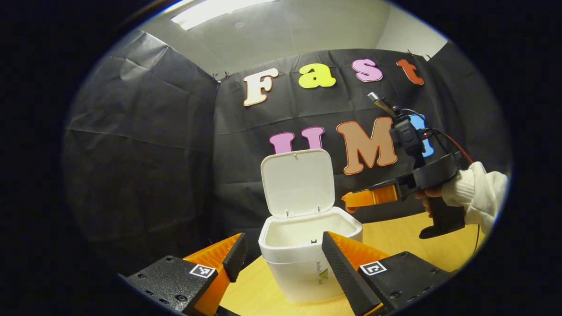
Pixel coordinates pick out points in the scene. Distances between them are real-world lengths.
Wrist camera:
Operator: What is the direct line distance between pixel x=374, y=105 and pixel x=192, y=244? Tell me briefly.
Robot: Straight-line distance, pixel x=374, y=105 to pixel x=192, y=244: 50 in.
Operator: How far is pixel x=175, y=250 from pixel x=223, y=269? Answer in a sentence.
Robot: Pixel x=223, y=269 lies at a distance from pixel x=175, y=250 of about 28 in.
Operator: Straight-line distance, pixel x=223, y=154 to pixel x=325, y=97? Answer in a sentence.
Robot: The segment joining pixel x=223, y=154 and pixel x=325, y=97 has a length of 29 in.
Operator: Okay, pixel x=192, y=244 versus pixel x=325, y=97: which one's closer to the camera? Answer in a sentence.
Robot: Between pixel x=192, y=244 and pixel x=325, y=97, the one that comes first in depth is pixel x=192, y=244.
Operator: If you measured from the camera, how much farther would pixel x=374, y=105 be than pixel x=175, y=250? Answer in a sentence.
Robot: Along the optical axis, pixel x=374, y=105 lies beyond pixel x=175, y=250 by 8 in.
